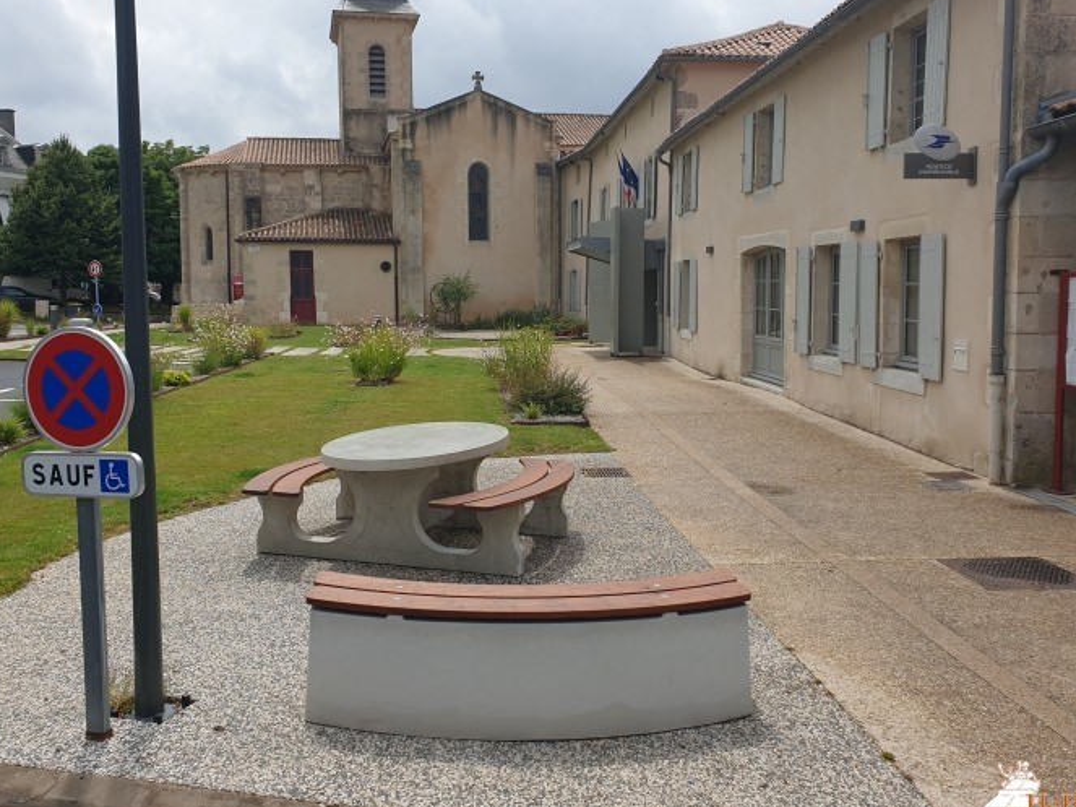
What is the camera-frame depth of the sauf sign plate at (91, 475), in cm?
323.8
